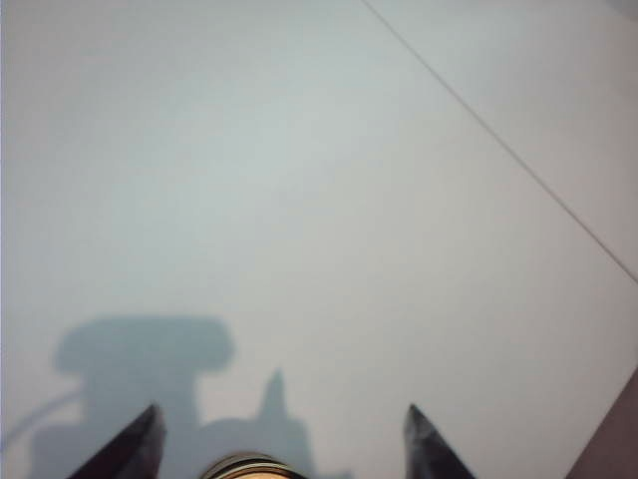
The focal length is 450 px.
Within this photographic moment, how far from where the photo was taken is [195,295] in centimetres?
26.5

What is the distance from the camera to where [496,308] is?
1.019 ft

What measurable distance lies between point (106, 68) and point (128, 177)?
83mm

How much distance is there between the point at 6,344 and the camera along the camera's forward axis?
233 millimetres

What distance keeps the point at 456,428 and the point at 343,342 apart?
85mm

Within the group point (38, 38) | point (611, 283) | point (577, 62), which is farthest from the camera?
point (577, 62)

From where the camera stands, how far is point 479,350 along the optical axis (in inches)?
11.66

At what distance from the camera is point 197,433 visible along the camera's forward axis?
0.240 meters

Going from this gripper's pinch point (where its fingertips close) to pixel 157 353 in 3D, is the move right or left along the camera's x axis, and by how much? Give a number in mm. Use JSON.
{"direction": "left", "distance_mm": 84}

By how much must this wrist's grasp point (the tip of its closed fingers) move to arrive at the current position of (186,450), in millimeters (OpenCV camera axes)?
(-64, 71, 141)

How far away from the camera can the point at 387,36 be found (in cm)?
38.0

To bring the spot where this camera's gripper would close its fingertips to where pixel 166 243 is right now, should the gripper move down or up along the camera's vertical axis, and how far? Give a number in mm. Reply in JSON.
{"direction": "up", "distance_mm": 36}

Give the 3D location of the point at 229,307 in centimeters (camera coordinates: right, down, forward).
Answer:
(-5.8, 4.0, 26.7)

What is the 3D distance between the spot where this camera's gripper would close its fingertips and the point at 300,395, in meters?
0.172

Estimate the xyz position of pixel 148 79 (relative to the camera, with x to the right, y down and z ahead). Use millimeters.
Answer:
(-122, -110, 309)

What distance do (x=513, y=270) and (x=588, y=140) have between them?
0.517 feet

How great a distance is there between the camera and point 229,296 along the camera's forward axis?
270 millimetres

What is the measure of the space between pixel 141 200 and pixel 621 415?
0.342 meters

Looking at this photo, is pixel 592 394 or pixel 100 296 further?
pixel 592 394

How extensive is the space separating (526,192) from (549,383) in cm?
14.3

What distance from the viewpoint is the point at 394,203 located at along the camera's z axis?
0.321 metres

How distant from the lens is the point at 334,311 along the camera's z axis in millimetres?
282

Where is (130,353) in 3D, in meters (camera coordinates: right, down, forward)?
(-0.107, 0.061, 0.246)

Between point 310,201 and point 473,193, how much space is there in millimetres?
127

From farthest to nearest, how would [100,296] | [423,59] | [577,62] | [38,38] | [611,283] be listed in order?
[577,62] > [423,59] > [611,283] > [38,38] > [100,296]

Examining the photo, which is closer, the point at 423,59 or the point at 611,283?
the point at 611,283

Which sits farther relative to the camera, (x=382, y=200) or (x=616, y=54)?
(x=616, y=54)
